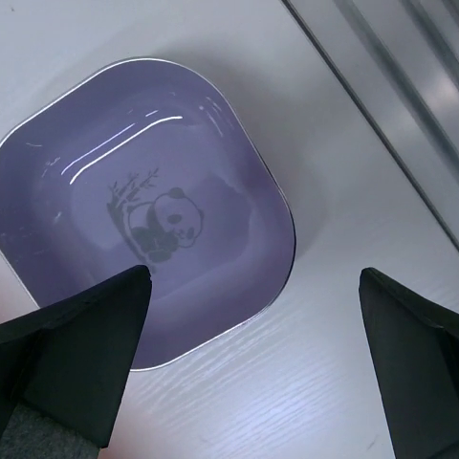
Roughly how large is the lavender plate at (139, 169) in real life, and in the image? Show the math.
Physical size ≈ 15.5 cm
Edges: (65, 95), (211, 337)
Size in pixels = √((211 - 65)² + (337 - 95)²) = 283 px
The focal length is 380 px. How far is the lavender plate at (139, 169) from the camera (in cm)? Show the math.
Depth = focal length × physical size / size in pixels = 380 × 15.5 / 283 = 20.8 cm
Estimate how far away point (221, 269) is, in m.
0.221
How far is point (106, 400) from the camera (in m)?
0.110
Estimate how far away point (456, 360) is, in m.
0.072
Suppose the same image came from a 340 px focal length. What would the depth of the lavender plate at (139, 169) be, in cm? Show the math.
Depth = focal length × physical size / size in pixels = 340 × 15.5 / 283 = 18.6 cm
